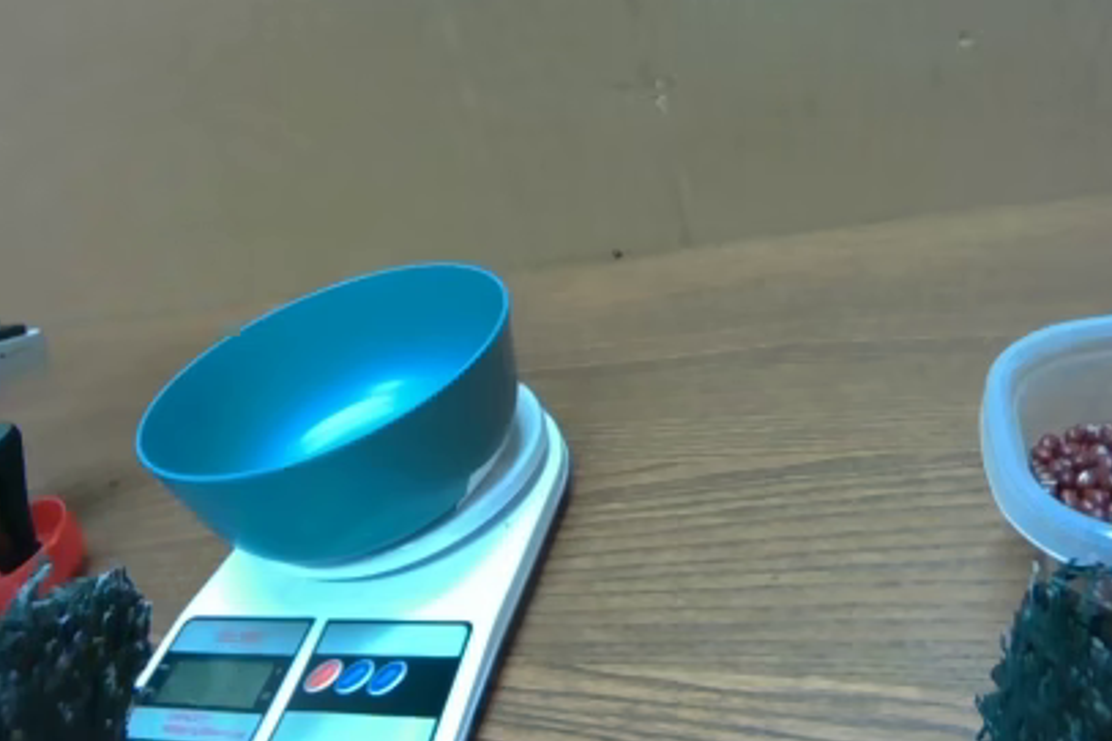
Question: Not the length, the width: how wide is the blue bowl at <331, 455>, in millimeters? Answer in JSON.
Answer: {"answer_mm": 137}

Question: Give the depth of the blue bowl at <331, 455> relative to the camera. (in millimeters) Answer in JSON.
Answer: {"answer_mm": 314}

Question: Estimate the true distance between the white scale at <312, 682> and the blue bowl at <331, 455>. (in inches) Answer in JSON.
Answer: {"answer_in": 3.6}

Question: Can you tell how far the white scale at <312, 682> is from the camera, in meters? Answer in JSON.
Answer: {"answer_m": 0.334}

